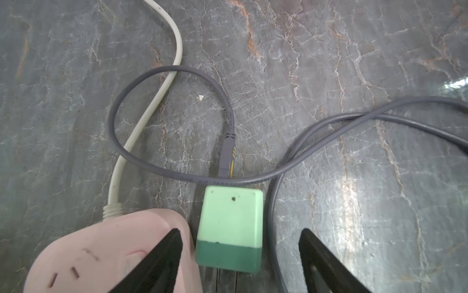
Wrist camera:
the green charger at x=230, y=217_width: 0.040 m
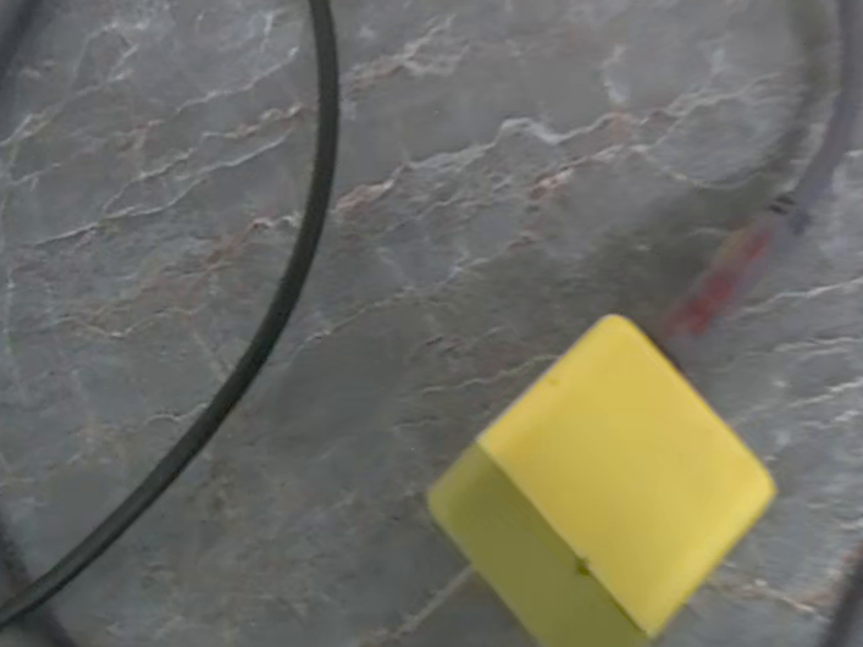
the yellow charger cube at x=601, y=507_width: 0.044 m
